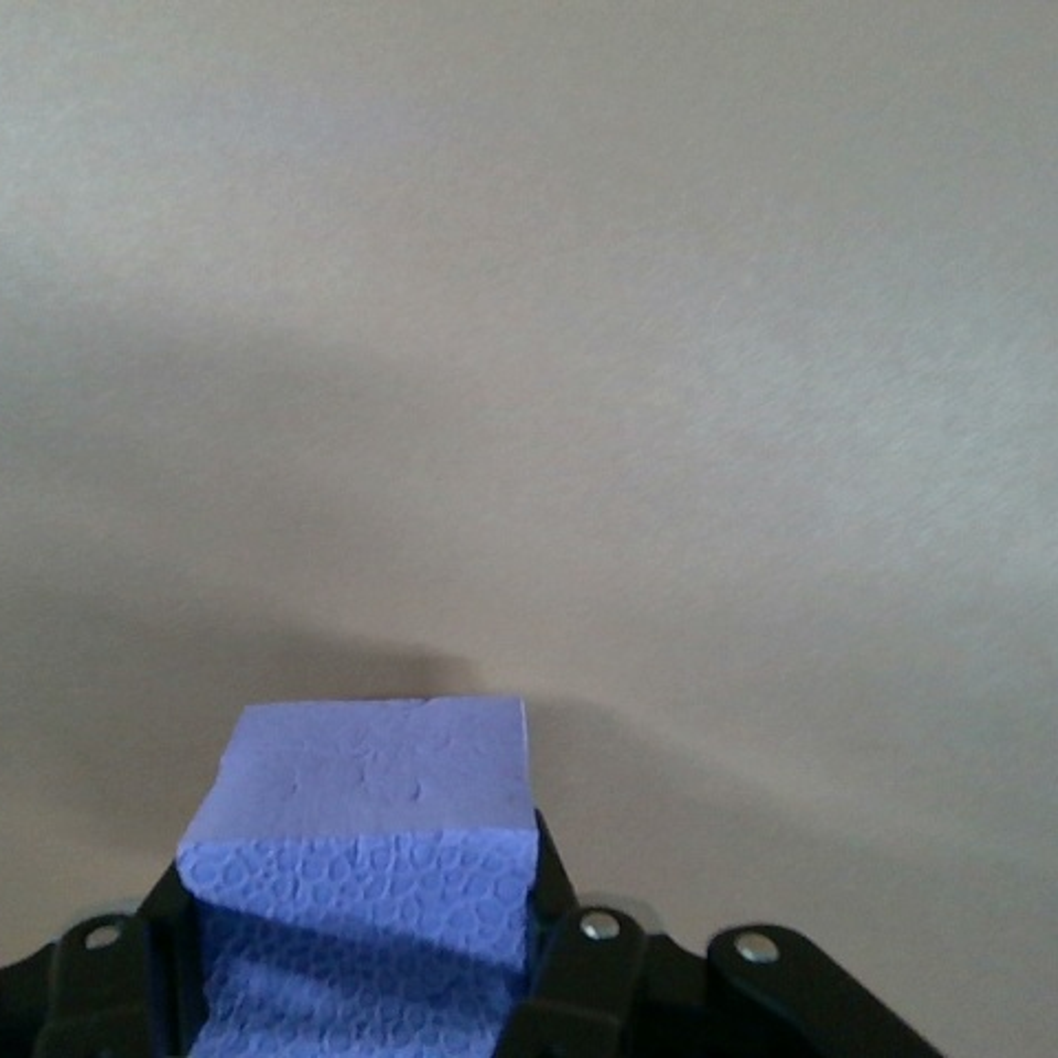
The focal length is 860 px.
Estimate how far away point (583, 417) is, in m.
0.20
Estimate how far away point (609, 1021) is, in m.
0.09
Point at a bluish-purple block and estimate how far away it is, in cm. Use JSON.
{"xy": [360, 854], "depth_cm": 13.0}
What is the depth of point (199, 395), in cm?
20.8
